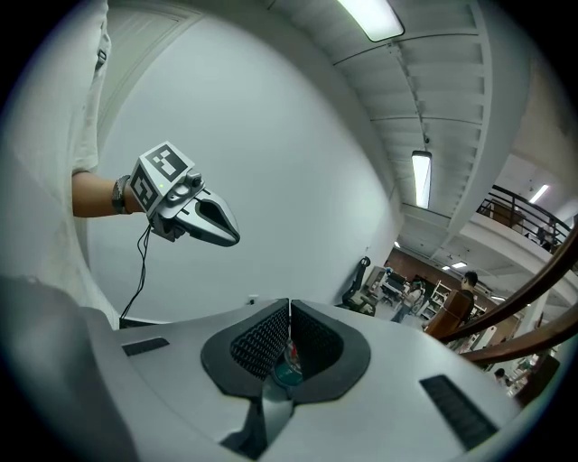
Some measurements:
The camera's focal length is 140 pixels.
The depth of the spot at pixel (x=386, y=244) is 2.79 m.
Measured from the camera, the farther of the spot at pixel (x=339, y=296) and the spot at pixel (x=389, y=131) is the spot at pixel (x=339, y=296).
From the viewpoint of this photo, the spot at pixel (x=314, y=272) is 1.49 m away.
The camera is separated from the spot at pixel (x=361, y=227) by 1.74 m.
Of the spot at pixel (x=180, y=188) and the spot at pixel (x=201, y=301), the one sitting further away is the spot at pixel (x=201, y=301).
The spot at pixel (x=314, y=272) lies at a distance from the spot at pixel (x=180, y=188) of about 1.49 m.
